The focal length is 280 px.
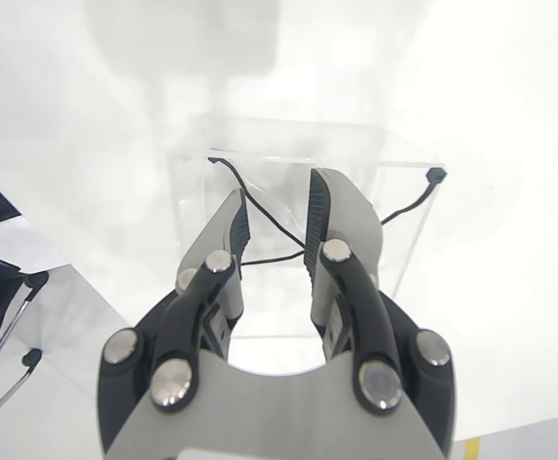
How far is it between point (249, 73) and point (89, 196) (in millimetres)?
108

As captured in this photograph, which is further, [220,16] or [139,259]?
[139,259]

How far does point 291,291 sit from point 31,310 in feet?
4.505

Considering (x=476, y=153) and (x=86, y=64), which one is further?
(x=476, y=153)

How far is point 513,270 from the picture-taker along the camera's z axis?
194 mm

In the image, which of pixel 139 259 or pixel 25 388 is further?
pixel 25 388

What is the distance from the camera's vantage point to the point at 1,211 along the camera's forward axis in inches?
18.64

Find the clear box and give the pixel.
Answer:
[405, 252]

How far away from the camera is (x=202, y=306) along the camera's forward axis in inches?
3.11

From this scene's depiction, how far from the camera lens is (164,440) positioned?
0.057 m

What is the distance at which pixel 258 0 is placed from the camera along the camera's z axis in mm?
95

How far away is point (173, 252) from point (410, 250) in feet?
0.488

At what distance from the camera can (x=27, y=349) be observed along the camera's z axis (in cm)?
126.7

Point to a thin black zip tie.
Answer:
(437, 173)

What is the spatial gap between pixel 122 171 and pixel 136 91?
0.043 meters

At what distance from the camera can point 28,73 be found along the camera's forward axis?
0.108 metres

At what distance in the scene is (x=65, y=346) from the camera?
1.267m

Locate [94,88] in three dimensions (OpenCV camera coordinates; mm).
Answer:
(-81, -63, 113)

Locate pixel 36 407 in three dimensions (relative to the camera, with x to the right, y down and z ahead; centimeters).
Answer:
(-116.6, 83.1, 148.3)
